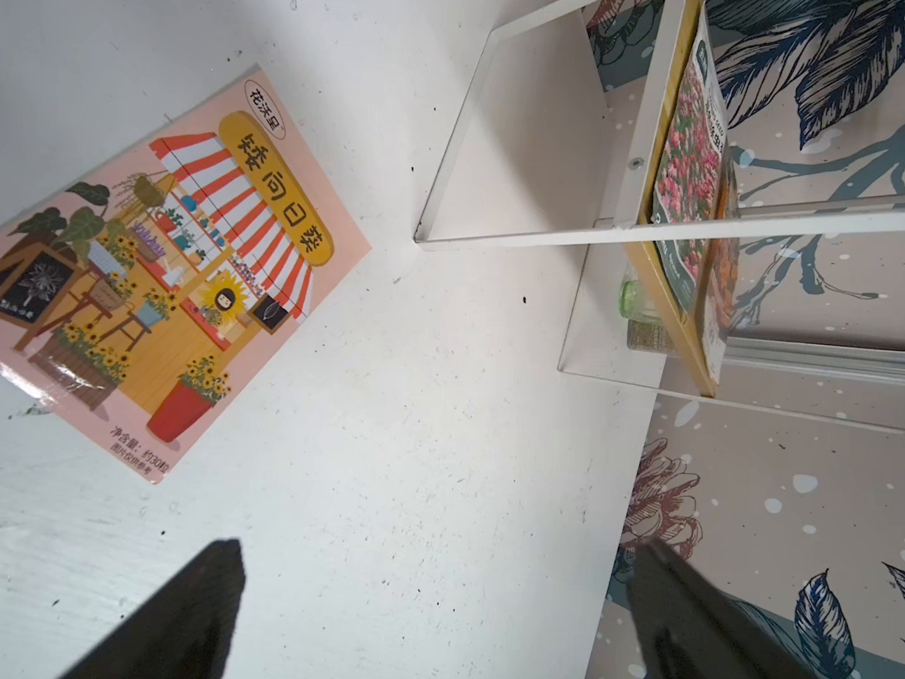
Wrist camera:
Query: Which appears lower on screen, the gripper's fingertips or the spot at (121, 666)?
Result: the spot at (121, 666)
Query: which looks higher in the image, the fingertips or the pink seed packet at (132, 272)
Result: the pink seed packet at (132, 272)
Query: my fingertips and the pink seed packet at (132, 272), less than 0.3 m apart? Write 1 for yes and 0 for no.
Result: 1
